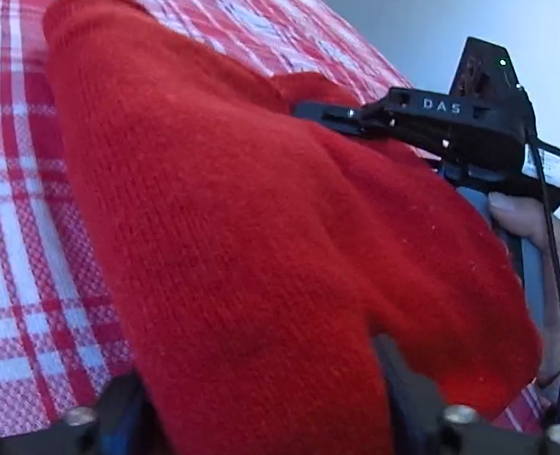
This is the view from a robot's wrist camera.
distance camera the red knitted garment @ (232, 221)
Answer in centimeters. 9.1
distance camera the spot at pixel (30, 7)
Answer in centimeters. 19.7
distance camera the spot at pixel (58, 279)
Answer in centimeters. 11.5
